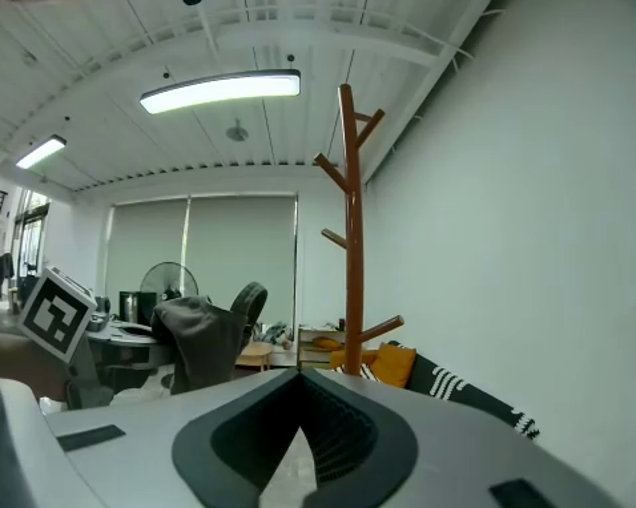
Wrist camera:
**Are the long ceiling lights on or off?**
The long ceiling lights are on.

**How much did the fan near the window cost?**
I can't tell the fan's price from this photo.

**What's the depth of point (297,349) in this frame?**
2.29 m.

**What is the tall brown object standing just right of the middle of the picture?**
A wooden coat stand

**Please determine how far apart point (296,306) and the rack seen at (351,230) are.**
2.33 m.

